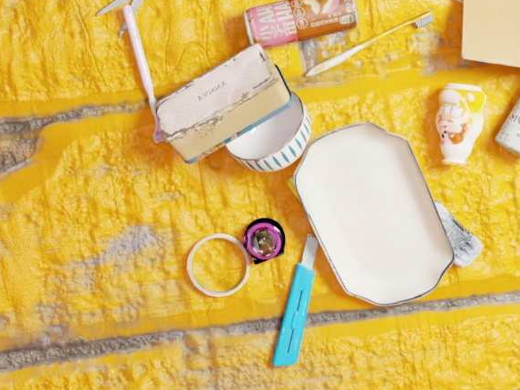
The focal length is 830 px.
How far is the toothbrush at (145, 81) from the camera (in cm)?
112.0
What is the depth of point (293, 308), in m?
1.132
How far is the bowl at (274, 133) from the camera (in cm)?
109.4
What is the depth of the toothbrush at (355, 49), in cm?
112.4
